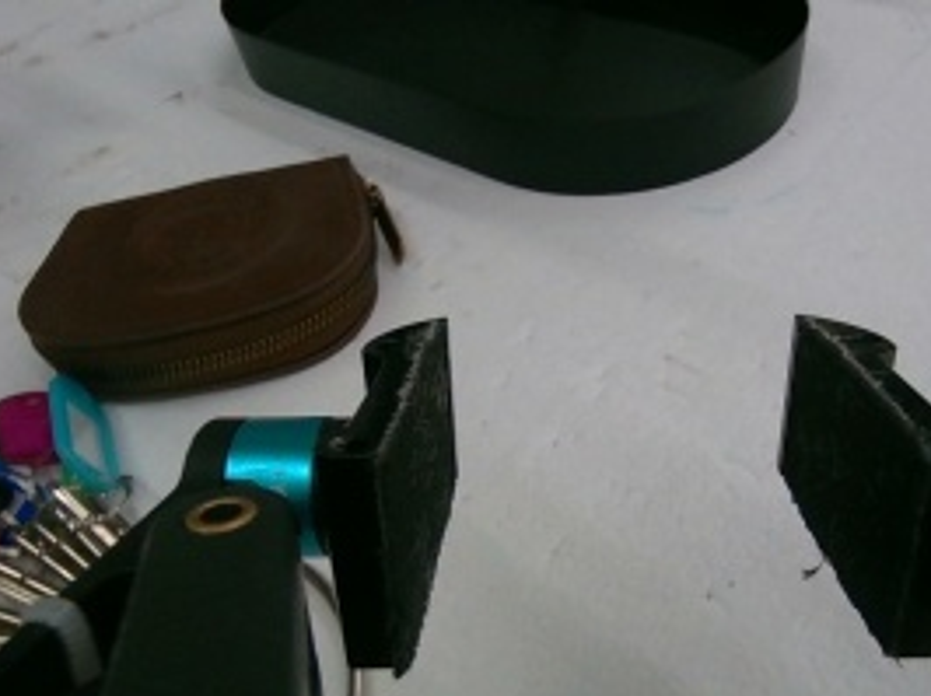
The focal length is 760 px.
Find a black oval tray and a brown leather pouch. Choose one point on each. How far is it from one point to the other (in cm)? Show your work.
Black oval tray: pixel (607, 96), depth ≈ 32.1 cm
Brown leather pouch: pixel (201, 288), depth ≈ 22.5 cm
Difference in the image plane ≈ 16.0 cm
Depth difference = 32.1 - 22.5 = 9.6 cm
Straight-line distance = √(difference in the image plane² + depth difference²) = √(16.0² + 9.6²) = 18.7 cm
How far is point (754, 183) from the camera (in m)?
0.27
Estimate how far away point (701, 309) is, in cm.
23.2
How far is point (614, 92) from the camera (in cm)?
32.2
